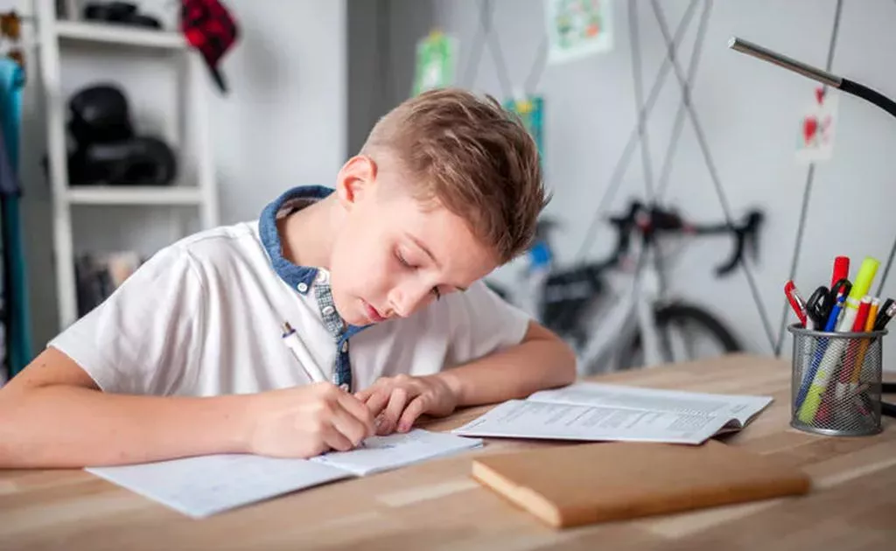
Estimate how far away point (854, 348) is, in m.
0.858
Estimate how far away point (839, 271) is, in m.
0.908
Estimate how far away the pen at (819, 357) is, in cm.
87.2
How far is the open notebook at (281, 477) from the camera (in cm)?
67.4
